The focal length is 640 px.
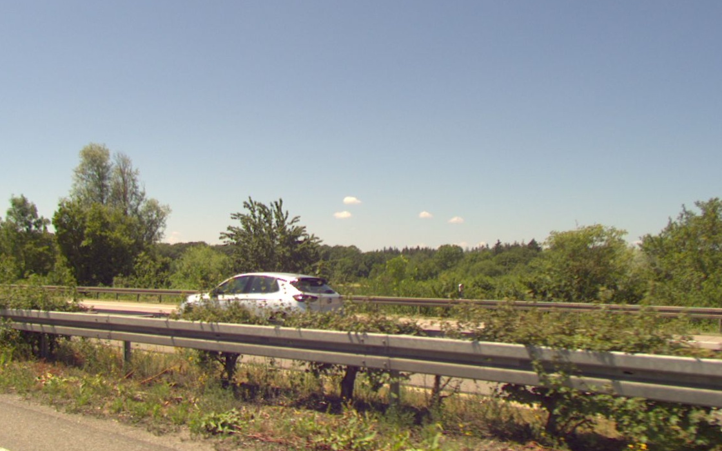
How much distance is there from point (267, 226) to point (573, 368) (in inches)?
1550

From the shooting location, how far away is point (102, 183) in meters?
51.0

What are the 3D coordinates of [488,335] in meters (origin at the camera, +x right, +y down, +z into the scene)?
(1.05, 0.90, 5.55)

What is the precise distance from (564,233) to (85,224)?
32472 mm

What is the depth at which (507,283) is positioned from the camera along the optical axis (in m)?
27.4

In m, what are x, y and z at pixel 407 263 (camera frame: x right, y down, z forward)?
(2.22, 1.90, 33.12)

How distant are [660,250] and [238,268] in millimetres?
26322

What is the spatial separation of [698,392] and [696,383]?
6cm

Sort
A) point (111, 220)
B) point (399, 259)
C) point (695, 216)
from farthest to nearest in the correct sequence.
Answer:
point (111, 220) → point (399, 259) → point (695, 216)

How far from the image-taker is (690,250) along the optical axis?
27.5 metres

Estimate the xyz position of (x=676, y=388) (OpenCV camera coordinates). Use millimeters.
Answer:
(2028, 1037, 4460)

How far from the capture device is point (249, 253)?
43.8 m

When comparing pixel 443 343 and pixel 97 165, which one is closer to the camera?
pixel 443 343

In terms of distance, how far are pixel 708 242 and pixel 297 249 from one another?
27.5m

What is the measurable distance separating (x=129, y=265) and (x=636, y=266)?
3243 cm

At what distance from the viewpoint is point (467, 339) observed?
5.51m

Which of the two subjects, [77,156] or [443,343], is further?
[77,156]

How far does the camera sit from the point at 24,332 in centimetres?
872

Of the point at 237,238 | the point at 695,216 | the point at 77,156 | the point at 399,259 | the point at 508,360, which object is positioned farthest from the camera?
the point at 77,156

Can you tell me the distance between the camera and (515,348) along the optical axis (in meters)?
5.04

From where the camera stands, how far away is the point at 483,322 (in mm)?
5431

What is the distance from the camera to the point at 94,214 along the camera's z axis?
44.7m
